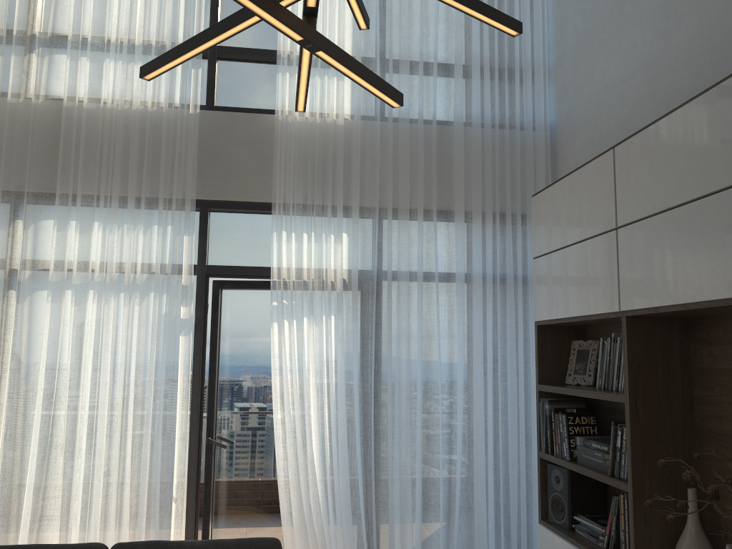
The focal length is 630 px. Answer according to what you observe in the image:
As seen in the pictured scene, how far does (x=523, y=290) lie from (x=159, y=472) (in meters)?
2.63

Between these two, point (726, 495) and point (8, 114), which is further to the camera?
point (8, 114)

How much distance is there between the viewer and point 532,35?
15.0ft

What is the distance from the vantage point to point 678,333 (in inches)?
115

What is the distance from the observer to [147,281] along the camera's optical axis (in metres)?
4.01

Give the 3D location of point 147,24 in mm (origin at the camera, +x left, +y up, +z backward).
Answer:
(1441, 1649, -4184)

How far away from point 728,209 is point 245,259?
2.96 metres

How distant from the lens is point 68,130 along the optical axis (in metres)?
3.96

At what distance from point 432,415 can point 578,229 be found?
4.97 ft

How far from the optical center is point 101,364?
12.6 feet

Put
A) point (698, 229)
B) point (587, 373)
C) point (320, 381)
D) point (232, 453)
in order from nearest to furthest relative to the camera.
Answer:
1. point (698, 229)
2. point (587, 373)
3. point (320, 381)
4. point (232, 453)

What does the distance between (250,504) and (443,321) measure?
5.87 ft

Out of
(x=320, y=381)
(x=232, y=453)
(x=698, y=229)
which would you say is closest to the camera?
(x=698, y=229)

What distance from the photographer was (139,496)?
12.8ft

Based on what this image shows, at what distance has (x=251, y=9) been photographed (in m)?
0.93

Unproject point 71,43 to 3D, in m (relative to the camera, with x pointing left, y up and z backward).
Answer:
(1.87, 1.47, -4.03)

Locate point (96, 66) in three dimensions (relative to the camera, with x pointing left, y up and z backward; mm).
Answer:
(1708, 1322, -4023)

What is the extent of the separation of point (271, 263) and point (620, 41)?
96.9 inches

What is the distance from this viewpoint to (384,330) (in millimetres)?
4099

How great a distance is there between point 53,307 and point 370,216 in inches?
79.4

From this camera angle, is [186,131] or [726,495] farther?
[186,131]

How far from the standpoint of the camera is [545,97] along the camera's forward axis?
14.6 feet

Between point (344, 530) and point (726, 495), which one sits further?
point (344, 530)
